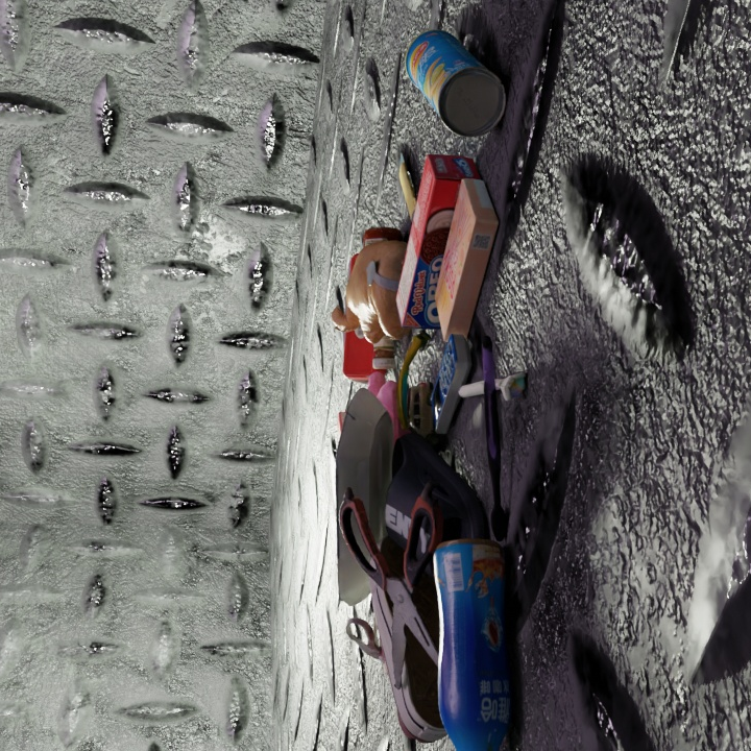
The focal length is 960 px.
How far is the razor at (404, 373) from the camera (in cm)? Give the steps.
Edge pixels: (424, 330), (400, 427)
Physical size across the view ≈ 12.6 cm
Size in pixels = √((424 − 400)² + (427 − 330)²) = 100 px
Depth = focal length × physical size ÷ size in pixels = 960 × 12.6 ÷ 100 = 121.0 cm
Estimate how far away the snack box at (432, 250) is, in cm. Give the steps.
Edge pixels: (456, 155), (408, 327)
Physical size across the view ≈ 20.4 cm
Size in pixels = √((456 − 408)² + (327 − 155)²) = 179 px
Depth = focal length × physical size ÷ size in pixels = 960 × 20.4 ÷ 179 = 109.4 cm
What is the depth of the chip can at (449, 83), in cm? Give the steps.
Edge pixels: (412, 41), (496, 125)
Physical size across the view ≈ 12.8 cm
Size in pixels = √((496 − 412)² + (125 − 41)²) = 119 px
Depth = focal length × physical size ÷ size in pixels = 960 × 12.8 ÷ 119 = 103.3 cm
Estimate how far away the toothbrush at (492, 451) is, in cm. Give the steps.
Edge pixels: (487, 335), (500, 541)
Physical size across the view ≈ 18.6 cm
Size in pixels = √((500 − 487)² + (541 − 335)²) = 206 px
Depth = focal length × physical size ÷ size in pixels = 960 × 18.6 ÷ 206 = 86.7 cm
